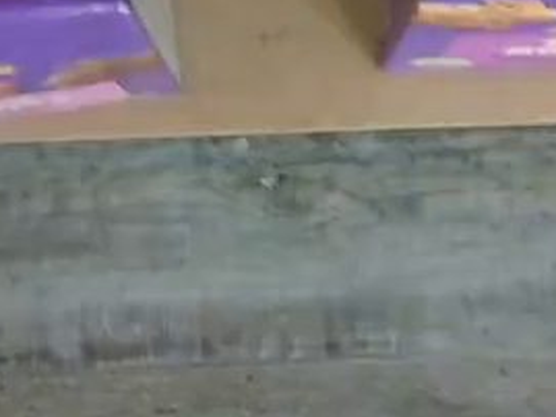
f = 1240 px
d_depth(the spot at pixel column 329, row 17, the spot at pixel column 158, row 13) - 107 mm
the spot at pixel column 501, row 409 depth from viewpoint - 507 mm
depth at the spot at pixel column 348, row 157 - 514 mm
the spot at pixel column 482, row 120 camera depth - 450 mm
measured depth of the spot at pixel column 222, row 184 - 513 mm
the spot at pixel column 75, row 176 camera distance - 514 mm
